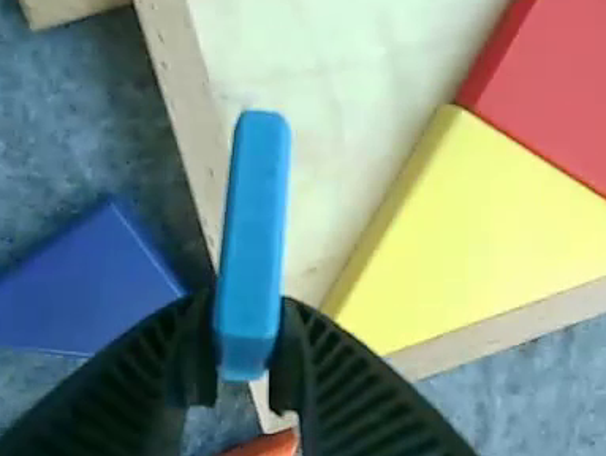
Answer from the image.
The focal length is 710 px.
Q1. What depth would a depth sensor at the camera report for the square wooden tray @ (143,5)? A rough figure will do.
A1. around 13 cm

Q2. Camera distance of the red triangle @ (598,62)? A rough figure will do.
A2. around 16 cm

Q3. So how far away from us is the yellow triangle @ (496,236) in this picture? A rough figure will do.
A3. around 16 cm

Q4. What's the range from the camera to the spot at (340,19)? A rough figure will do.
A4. around 15 cm

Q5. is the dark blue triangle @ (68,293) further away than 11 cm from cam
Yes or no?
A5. yes

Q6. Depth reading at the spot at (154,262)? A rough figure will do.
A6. around 15 cm

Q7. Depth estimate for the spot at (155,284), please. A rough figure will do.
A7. around 15 cm

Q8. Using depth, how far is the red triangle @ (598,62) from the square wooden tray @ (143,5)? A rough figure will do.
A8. around 10 cm

